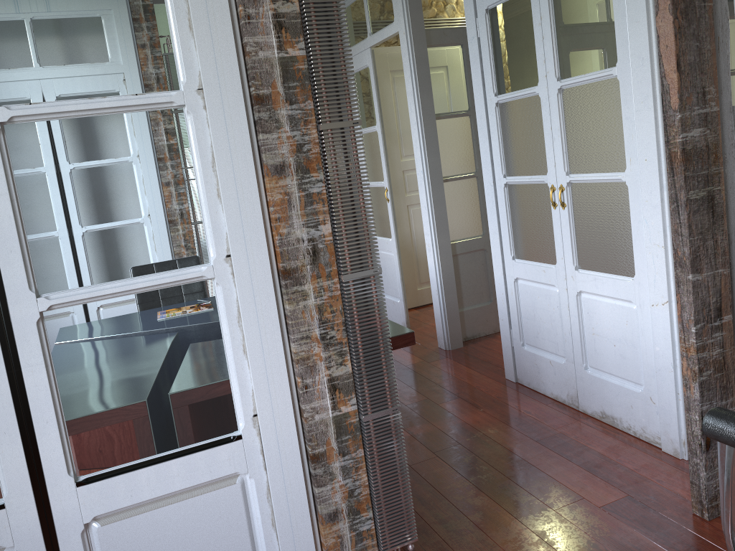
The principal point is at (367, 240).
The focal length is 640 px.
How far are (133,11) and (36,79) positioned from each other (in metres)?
0.27

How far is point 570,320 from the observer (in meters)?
3.11

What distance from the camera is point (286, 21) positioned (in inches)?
63.0

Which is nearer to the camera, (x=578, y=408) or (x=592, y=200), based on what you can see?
(x=592, y=200)

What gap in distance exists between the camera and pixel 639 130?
250 centimetres

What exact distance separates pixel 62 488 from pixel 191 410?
333mm

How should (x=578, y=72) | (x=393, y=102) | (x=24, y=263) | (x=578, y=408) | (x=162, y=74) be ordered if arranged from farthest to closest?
1. (x=393, y=102)
2. (x=578, y=408)
3. (x=578, y=72)
4. (x=162, y=74)
5. (x=24, y=263)

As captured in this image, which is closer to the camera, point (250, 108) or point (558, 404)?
point (250, 108)

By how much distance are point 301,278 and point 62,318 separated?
57 cm

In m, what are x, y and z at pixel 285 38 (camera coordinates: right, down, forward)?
(-0.21, -0.51, 1.60)

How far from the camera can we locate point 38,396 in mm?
1464

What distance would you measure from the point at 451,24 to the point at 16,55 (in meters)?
4.73

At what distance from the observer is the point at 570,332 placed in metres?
3.13

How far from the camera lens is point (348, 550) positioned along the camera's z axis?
69.6 inches

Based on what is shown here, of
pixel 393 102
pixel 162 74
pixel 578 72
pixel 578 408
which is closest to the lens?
pixel 162 74

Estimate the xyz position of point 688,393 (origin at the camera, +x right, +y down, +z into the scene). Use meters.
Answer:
(1.09, 0.52, 2.17)

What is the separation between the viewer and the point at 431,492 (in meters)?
2.61

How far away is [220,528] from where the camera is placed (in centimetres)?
166

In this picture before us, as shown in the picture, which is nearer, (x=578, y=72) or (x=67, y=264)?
(x=67, y=264)

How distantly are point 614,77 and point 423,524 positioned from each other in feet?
6.32

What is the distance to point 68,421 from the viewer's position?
1.51 m

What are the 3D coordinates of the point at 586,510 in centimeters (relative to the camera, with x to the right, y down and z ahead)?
(81, 100, 235)

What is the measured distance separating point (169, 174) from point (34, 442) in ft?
2.28
